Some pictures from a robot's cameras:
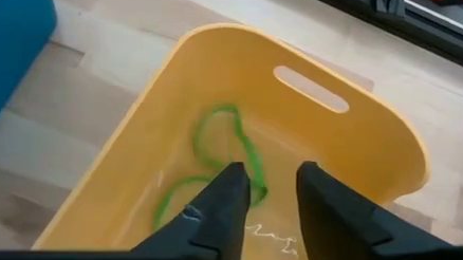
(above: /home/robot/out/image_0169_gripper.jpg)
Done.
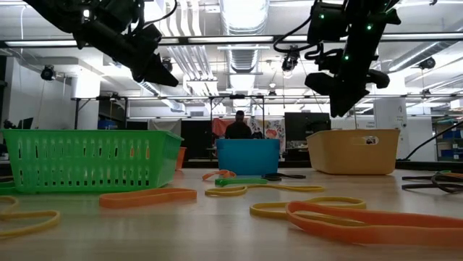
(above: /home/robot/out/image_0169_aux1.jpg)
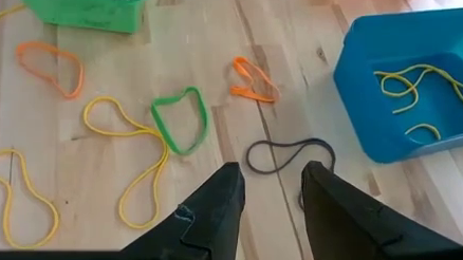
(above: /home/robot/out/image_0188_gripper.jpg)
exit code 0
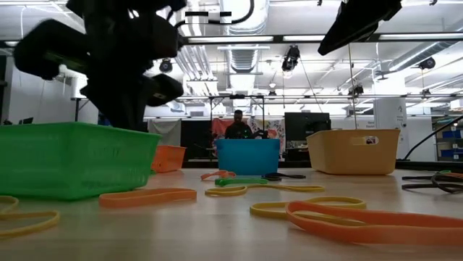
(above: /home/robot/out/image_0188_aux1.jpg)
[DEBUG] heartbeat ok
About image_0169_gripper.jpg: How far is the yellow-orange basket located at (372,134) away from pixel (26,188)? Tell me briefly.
They're about 8.1 inches apart.
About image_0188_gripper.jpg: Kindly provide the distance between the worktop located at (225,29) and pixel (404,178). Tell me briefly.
It's about 9.0 inches.
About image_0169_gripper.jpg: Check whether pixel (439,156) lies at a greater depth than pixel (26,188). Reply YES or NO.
YES
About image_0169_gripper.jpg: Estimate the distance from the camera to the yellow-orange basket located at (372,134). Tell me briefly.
Depth: 7.4 inches.
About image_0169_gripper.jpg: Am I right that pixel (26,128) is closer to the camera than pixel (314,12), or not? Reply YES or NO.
YES
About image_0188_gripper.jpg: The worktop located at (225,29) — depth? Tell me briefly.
Approximately 14.2 inches.
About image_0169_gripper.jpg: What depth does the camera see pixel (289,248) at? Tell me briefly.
About 8.8 inches.
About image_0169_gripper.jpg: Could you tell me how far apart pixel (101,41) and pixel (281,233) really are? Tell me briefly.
Around 7.2 inches.
